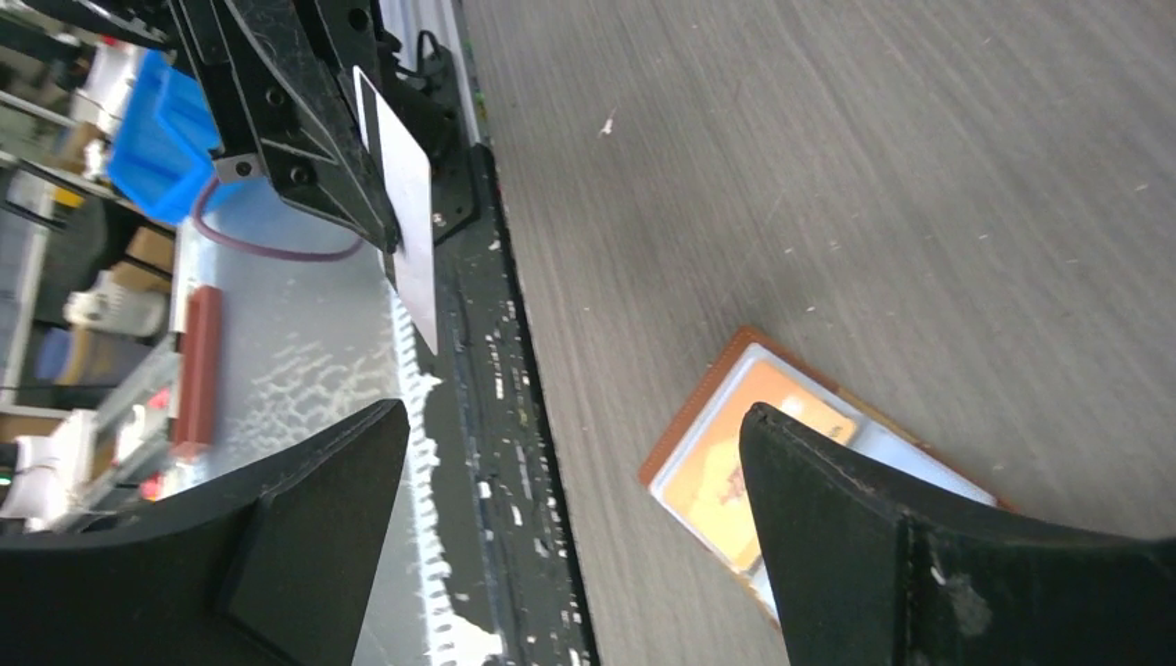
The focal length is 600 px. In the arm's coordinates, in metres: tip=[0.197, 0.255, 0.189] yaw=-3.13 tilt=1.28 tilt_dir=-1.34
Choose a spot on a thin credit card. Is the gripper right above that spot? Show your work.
Thin credit card: pixel (398, 153)
Spot straight below the gripper: (785, 477)
Gap right in the image ~ -0.042 m
Gap up in the image ~ 0.077 m
Image right, in the arm's axes = (cos(yaw), sin(yaw)) = (cos(-3.13), sin(-3.13)) = (-1.000, -0.012)
Image up, in the arm's axes = (-sin(yaw), cos(yaw)) = (0.012, -1.000)
Move = gap right * image right + gap up * image up = -0.042 * (-1.000, -0.012) + 0.077 * (0.012, -1.000) = (0.043, -0.076) m
Goal = tip + move = (0.197, 0.255) + (0.043, -0.076) = (0.240, 0.179) m
Distance to move = sqrt(0.043**2 + (-0.076)**2) = 0.087 m
Lined up (within 0.02 m)? 0.087 >= 0.02, so no
